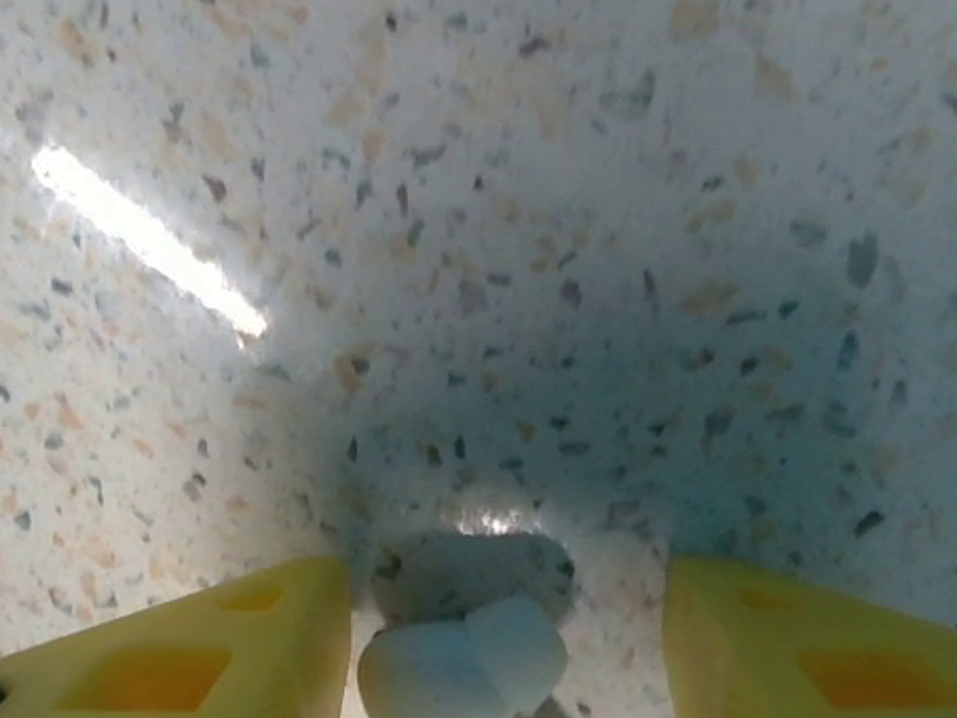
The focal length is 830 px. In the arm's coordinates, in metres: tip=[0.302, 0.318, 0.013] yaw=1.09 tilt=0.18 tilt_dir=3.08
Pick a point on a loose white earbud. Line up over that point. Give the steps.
Loose white earbud: at (459, 672)
Going straight down, the gripper lands at: (505, 596)
Error right in the image ≈ -0.004 m
Error up in the image ≈ -0.005 m
Image right, in the arm's axes = (cos(yaw), sin(yaw)) = (cos(1.09), sin(1.09)) = (0.462, 0.887)
Image up, in the arm's axes = (-sin(yaw), cos(yaw)) = (-0.887, 0.462)
Move = error right · image right + error up · image up = -0.004 · (0.462, 0.887) + (-0.005) · (-0.887, 0.462) = (0.003, -0.006) m
Goal = tip + move = (0.302, 0.318) + (0.003, -0.006) = (0.305, 0.312) m
Length of the move = √(0.003² + (-0.006)²) = 0.007 m
Lined up already (within 0.02 m)? 0.007 < 0.02, so yes
